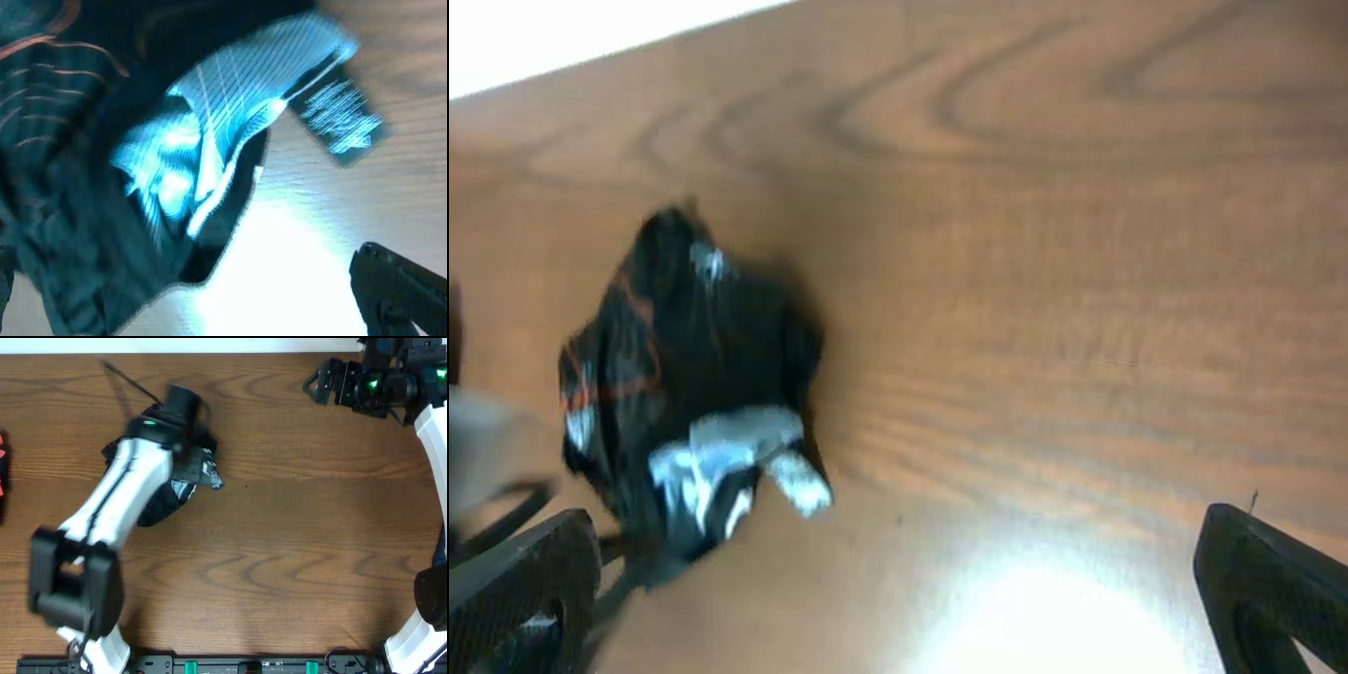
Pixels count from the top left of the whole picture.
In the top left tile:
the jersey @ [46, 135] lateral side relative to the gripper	Left
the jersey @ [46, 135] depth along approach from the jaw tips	7.3 centimeters
